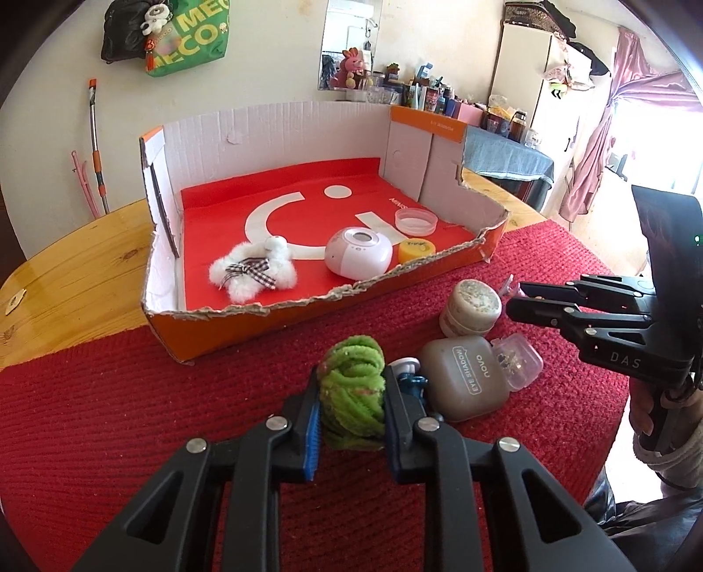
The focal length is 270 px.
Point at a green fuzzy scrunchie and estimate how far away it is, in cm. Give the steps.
Location: (352, 392)
Endpoints: (320, 393), (384, 393)
Apparent size = 384 - 320 = 64 px
Real size ~ 2.4 cm
Distance = focal length * real size / apparent size = 270 * 2.4 / 64 = 10.1 cm
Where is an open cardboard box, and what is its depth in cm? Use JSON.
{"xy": [308, 304], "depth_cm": 13.1}
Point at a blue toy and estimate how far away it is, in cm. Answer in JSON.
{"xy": [409, 381], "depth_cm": 12.1}
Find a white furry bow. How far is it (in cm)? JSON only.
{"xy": [253, 273], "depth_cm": 15.9}
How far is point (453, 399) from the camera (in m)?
0.120
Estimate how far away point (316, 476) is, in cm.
10.5
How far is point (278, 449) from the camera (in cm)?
7.1
